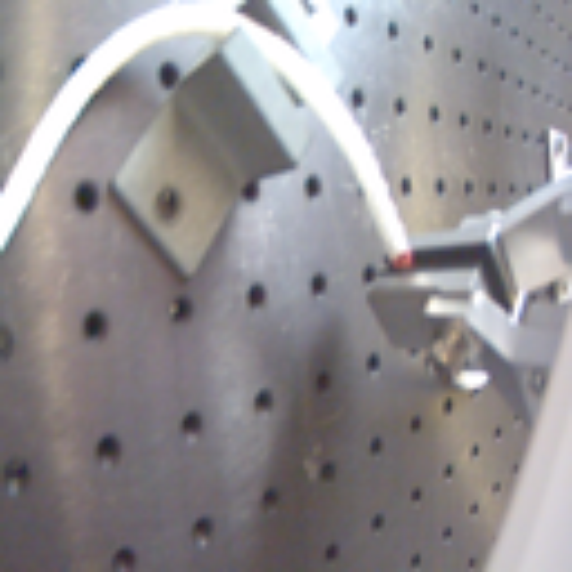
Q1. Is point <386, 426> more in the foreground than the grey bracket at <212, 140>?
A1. No.

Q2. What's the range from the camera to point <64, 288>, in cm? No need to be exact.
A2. It's roughly 11 cm from the lens.

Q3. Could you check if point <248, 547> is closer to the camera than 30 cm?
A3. Yes.

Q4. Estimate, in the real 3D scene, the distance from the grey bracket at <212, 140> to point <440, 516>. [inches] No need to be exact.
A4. 6 in

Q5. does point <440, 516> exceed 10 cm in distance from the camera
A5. Yes.

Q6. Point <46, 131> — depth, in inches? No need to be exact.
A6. Looks like 4 in.

